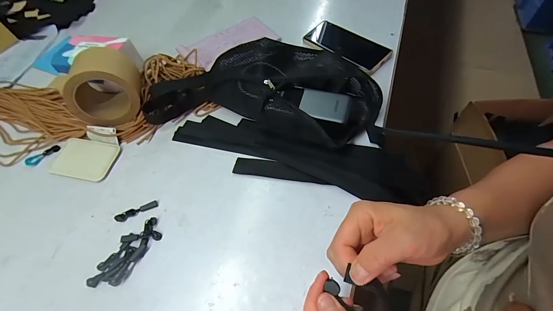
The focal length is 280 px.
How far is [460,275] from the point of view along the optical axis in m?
0.341

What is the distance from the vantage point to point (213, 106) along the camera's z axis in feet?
1.624

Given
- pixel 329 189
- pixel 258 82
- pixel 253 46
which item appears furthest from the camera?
pixel 253 46

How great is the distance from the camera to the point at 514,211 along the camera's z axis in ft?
0.897

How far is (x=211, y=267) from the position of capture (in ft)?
1.172

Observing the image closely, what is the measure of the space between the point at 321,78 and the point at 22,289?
49.8 centimetres

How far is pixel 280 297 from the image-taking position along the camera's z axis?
33.1 cm

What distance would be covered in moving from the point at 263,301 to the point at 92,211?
0.282 metres

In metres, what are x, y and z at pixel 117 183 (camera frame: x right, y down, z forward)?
(-0.246, 0.044, 0.435)

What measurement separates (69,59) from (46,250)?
328 millimetres

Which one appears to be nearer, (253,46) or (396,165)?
(396,165)

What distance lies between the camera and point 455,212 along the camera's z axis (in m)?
0.256

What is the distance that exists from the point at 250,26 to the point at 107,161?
15.20 inches

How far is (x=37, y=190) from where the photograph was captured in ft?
1.451

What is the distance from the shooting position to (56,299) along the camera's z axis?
1.146 ft

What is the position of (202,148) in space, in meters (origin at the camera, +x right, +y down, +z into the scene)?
(-0.120, -0.011, 0.457)

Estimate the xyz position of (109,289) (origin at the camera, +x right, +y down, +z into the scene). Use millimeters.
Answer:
(-206, 167, 348)

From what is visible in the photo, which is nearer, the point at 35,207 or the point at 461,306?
the point at 461,306

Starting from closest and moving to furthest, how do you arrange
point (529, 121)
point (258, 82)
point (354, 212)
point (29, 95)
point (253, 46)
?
point (354, 212), point (258, 82), point (253, 46), point (29, 95), point (529, 121)

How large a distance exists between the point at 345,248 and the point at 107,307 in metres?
0.298

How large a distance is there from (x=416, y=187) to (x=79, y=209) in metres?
0.497

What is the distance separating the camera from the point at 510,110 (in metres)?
0.893

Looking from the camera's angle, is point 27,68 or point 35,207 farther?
point 27,68
